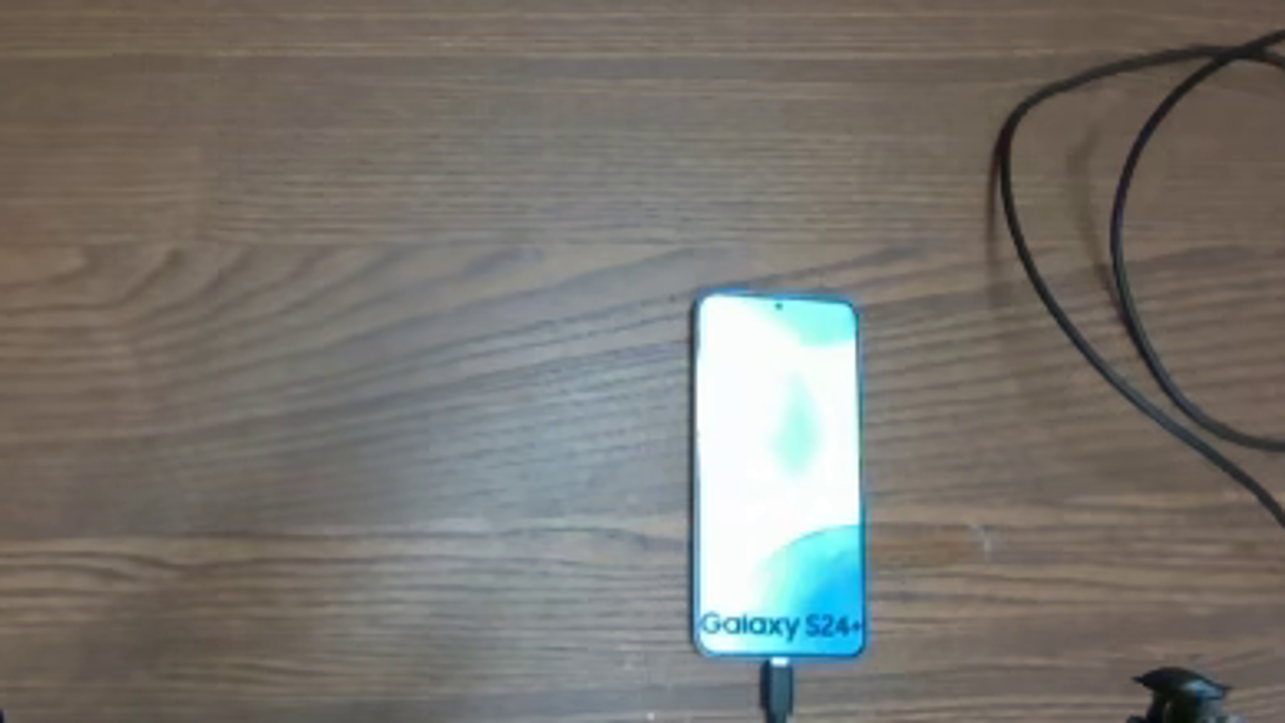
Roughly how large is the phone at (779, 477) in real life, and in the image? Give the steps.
Real size ≈ 15.6 cm
Endpoints: (779, 295), (779, 655)
Apparent size = 655 - 295 = 360 px
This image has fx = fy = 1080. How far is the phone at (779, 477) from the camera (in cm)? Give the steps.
Depth = focal length * real size / apparent size = 1080 * 15.6 / 360 = 46.8 cm
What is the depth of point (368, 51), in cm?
48.3
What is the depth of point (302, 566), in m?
0.440
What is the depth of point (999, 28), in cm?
52.7
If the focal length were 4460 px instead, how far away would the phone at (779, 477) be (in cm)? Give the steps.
Depth = focal length * real size / apparent size = 4460 * 15.6 / 360 = 193.3 cm
